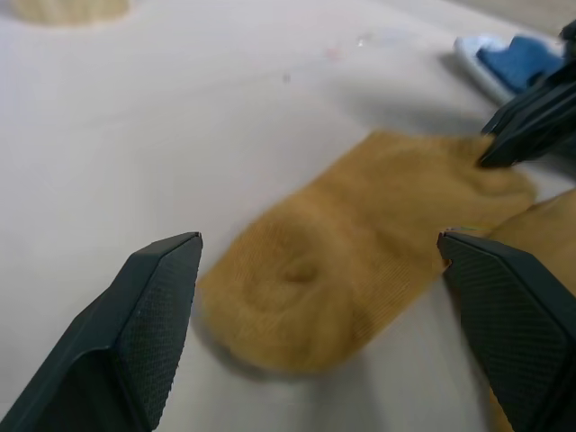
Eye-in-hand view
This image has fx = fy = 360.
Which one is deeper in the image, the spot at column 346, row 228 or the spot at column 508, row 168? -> the spot at column 508, row 168
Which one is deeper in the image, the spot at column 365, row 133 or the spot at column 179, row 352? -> the spot at column 365, row 133
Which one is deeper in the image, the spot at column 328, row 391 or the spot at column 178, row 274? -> the spot at column 328, row 391
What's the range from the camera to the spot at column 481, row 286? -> around 8.1cm
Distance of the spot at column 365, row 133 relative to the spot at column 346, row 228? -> around 9.3cm
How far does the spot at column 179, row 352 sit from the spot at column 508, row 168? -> around 18.4cm
